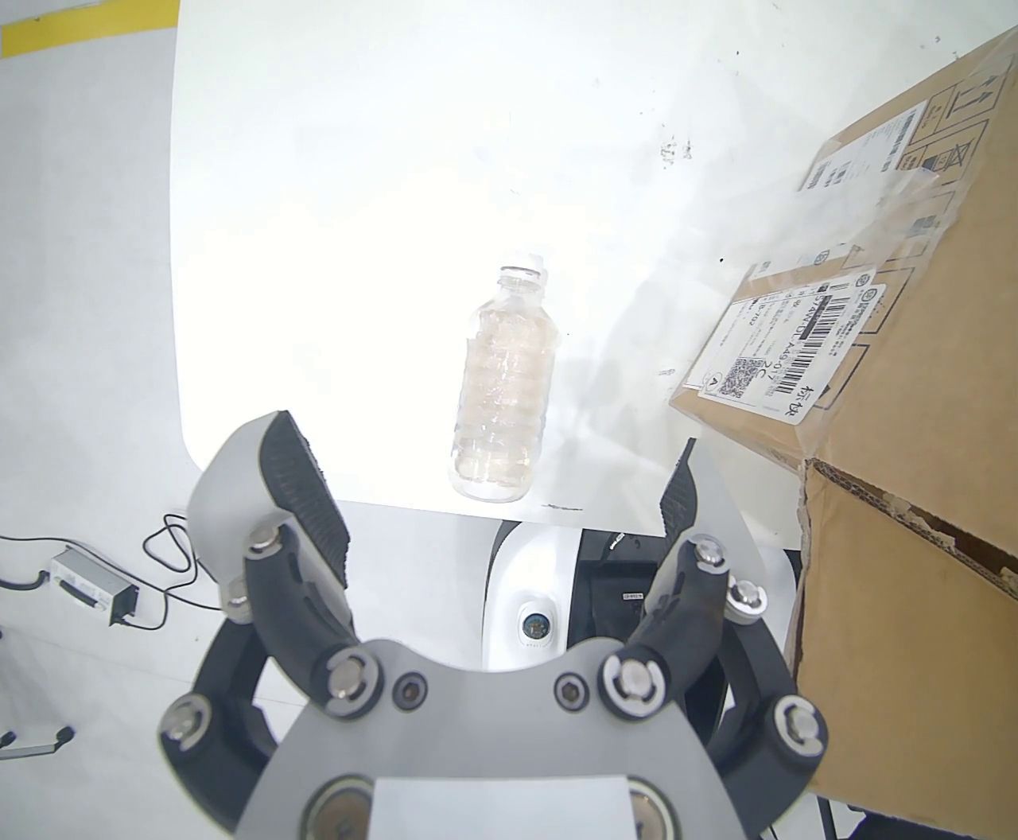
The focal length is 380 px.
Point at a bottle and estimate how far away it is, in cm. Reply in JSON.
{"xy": [501, 383], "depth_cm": 27.1}
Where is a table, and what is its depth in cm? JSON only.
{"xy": [334, 159], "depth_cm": 29.1}
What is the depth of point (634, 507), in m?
0.340
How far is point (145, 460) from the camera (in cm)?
103.0
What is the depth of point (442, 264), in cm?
30.4
